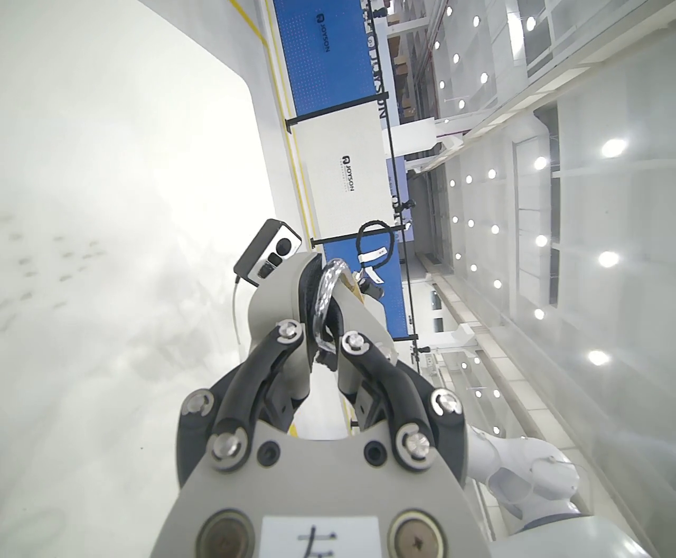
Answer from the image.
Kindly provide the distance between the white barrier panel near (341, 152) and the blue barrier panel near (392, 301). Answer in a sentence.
The white barrier panel near (341, 152) and the blue barrier panel near (392, 301) sit about 68.6 in from each other.
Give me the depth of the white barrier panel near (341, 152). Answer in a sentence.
The camera is separated from the white barrier panel near (341, 152) by 102.7 in.
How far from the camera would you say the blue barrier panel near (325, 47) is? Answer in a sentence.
The blue barrier panel near (325, 47) has a depth from the camera of 91.7 in.
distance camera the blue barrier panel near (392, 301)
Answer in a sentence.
In camera coordinates, the blue barrier panel near (392, 301) has a depth of 118.5 in.
